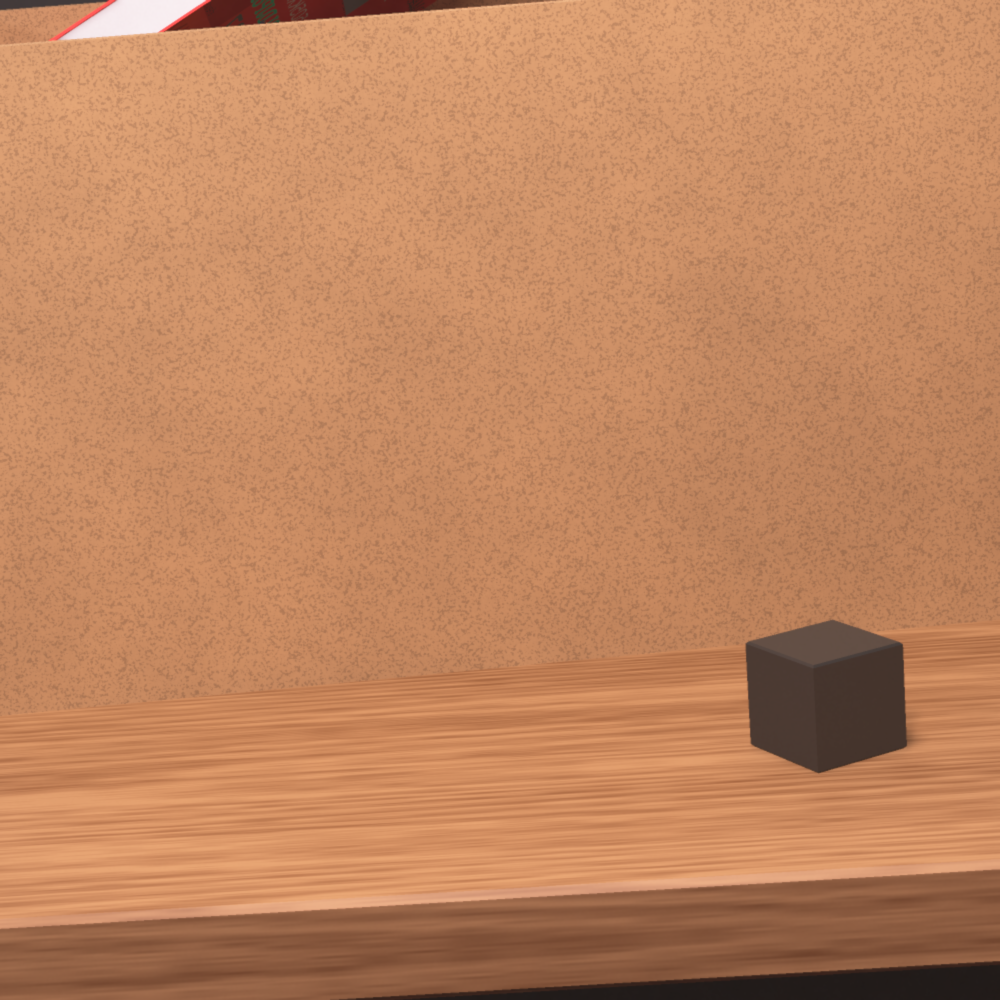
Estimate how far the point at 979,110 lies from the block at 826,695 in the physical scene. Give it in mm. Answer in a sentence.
The distance of the block at 826,695 from the point at 979,110 is about 217 millimetres.
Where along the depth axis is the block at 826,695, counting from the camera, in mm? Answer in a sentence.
Seen from the camera, the block at 826,695 lies at a depth of 744 millimetres.
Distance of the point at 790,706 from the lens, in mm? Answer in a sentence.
In this image, the depth of the point at 790,706 is roughly 753 millimetres.
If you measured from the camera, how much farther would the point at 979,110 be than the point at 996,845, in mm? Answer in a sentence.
The distance from the camera to the point at 979,110 exceeds that to the point at 996,845 by 155 millimetres.
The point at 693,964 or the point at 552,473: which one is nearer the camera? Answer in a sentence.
In the comparison between the point at 693,964 and the point at 552,473, the closer to the camera is the point at 693,964.
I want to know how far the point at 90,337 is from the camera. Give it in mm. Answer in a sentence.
The distance between the lens and the point at 90,337 is 832 millimetres.
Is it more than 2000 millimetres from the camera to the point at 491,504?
Nope.
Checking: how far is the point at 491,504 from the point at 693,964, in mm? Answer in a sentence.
Taking depth into account, the point at 491,504 and the point at 693,964 are 219 millimetres apart.
